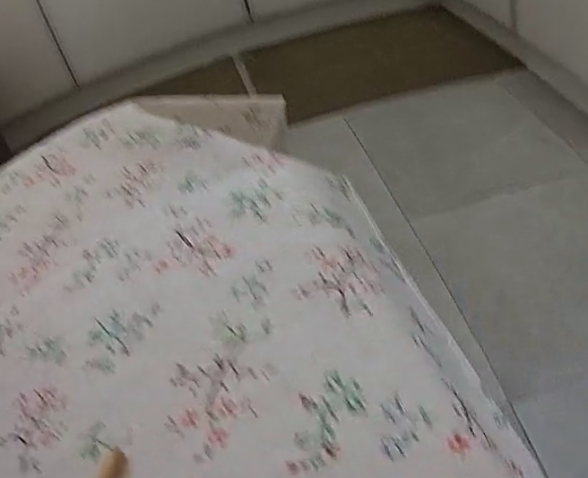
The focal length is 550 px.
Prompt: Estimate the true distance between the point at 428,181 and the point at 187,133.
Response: Roughly 40.7 centimeters.

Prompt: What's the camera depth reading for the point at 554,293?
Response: Depth: 57.7 centimeters.

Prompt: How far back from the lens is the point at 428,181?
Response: 76.2 centimeters or so.

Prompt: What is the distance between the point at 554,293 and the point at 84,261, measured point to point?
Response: approx 48.8 centimeters

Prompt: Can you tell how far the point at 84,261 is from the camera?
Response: I'd say 38.1 centimeters.

